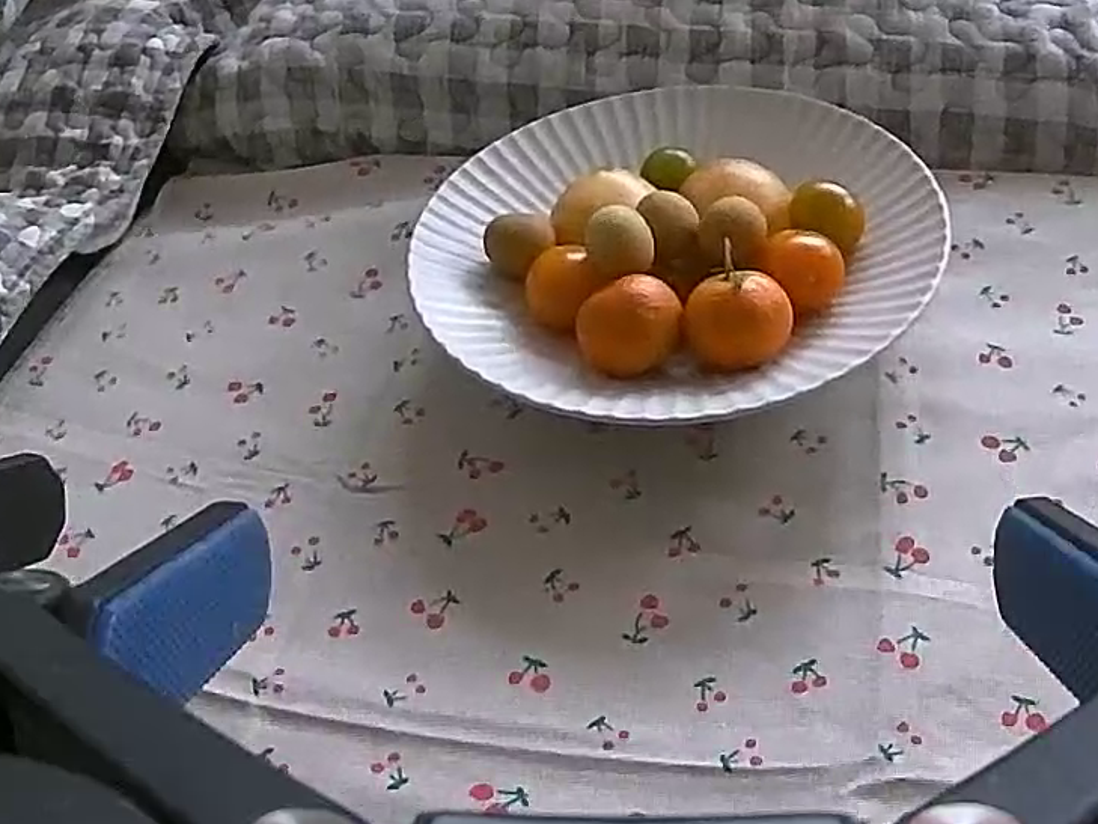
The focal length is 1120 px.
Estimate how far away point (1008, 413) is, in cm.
39.9
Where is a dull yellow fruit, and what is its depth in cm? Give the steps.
Pixel: (603, 187)
Edges: (553, 228), (635, 171)
Span in the image = √((635 - 553)² + (228 - 171)²) = 100 px
Actual span ≈ 4.1 cm
Distance = focal length × actual span / span in the image = 1120 × 4.1 / 100 = 45.9 cm
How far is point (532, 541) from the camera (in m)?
0.375
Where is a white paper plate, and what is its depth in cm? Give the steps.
Pixel: (476, 317)
Edges: (408, 255), (946, 255)
Span in the image = 946 - 408 = 538 px
Actual span ≈ 20.8 cm
Distance = focal length × actual span / span in the image = 1120 × 20.8 / 538 = 43.3 cm
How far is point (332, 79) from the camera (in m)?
0.559
